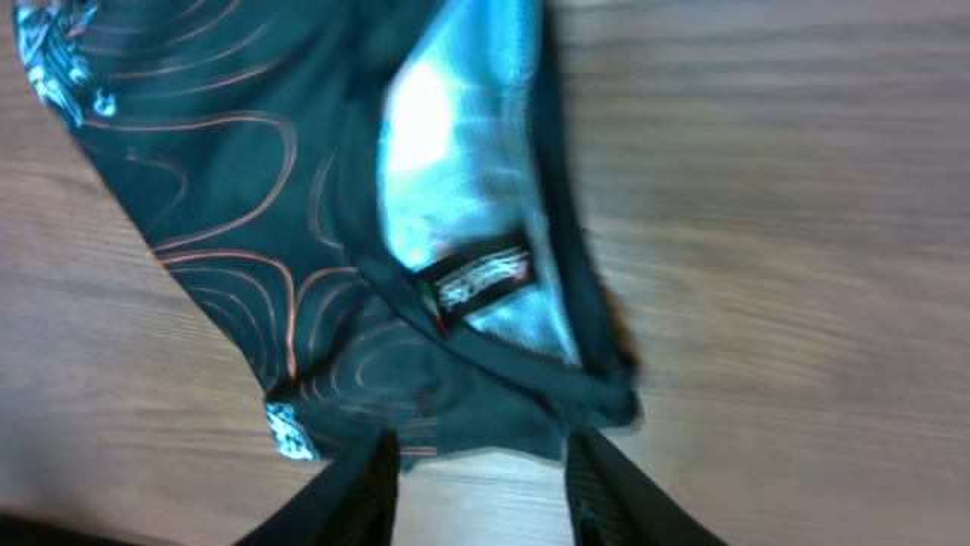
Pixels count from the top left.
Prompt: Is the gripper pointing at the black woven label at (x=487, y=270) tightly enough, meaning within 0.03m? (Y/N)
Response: Y

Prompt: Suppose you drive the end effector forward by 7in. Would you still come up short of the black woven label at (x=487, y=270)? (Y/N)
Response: N

